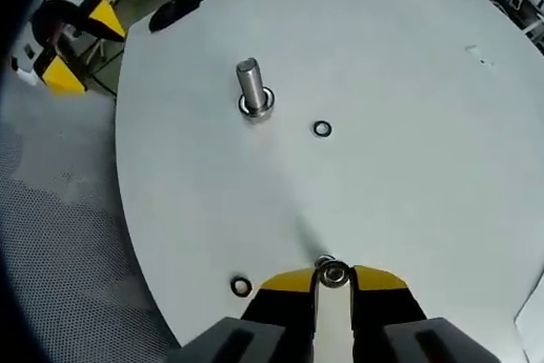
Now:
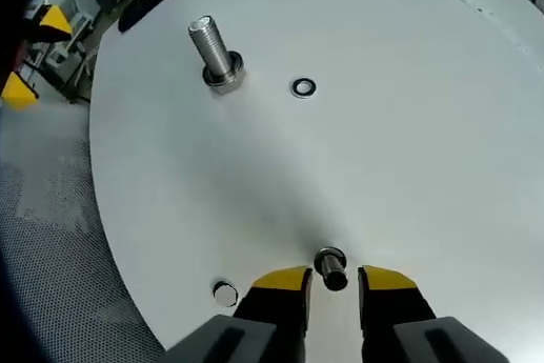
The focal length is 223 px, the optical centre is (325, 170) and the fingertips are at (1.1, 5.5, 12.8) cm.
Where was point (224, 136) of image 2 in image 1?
[253, 159]
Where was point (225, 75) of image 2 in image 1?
[259, 109]
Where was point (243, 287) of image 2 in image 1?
[255, 284]
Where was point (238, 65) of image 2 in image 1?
[270, 101]
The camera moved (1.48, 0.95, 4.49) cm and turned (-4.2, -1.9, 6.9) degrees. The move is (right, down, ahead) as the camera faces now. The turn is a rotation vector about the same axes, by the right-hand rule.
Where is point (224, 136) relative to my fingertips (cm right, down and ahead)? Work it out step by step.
Same point in image 1: (253, 159)
Lens distortion: too large to triangulate
Estimated depth ≈ 15.5 cm
Right of the camera ≈ -7.7 cm
Down from the camera ≈ -2.6 cm
Offset = (right, down, depth) − fingertips = (-7.7, -2.6, 15.5) − (1.1, 5.5, 12.8) = (-8.8, -8.1, 2.7) cm
Between the fingers? no
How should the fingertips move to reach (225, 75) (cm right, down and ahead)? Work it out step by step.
Same point in image 1: (259, 109)
Lens distortion: too large to triangulate
Estimated depth ≈ 15.0 cm
Right of the camera ≈ -7.8 cm
Down from the camera ≈ -7.5 cm
Offset = (right, down, depth) − fingertips = (-7.8, -7.5, 15.0) − (1.1, 5.5, 12.8) = (-8.9, -13.0, 2.2) cm
Between the fingers? no
